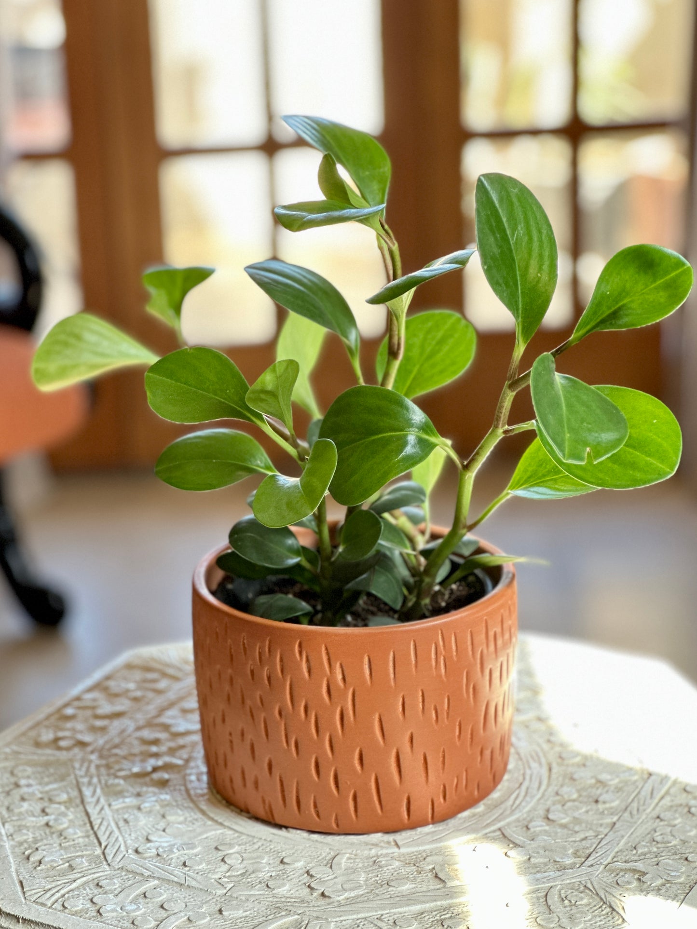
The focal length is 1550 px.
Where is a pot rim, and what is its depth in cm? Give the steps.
Location: (344, 629)
Edge pixels: (202, 598), (514, 581)
Size in pixels = sqrt((514 - 202)^2 + (598 - 581)^2) = 312 px
True size ≈ 14.3 cm
Distance = focal length * true size / size in pixels = 1550 * 14.3 / 312 = 71.0 cm
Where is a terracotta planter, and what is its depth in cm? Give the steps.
Location: (355, 711)
Edge pixels: (202, 708), (511, 714)
Size in pixels = sqrt((511 - 202)^2 + (714 - 708)^2) = 309 px
True size ≈ 13.5 cm
Distance = focal length * true size / size in pixels = 1550 * 13.5 / 309 = 67.7 cm
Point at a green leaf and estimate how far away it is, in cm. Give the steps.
Location: (516, 250)
Edge pixels: (497, 174), (534, 332)
Size in pixels = sqrt((534 - 497)^2 + (332 - 174)^2) = 162 px
True size ≈ 6.6 cm
Distance = focal length * true size / size in pixels = 1550 * 6.6 / 162 = 63.1 cm
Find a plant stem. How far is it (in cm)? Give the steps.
Location: (469, 482)
Edge pixels: (422, 608), (522, 347)
Size in pixels = sqrt((522 - 422)^2 + (608 - 347)^2) = 280 px
True size ≈ 12.3 cm
Distance = focal length * true size / size in pixels = 1550 * 12.3 / 280 = 68.1 cm
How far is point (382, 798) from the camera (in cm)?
67.9
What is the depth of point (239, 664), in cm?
68.0
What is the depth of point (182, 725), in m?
0.803
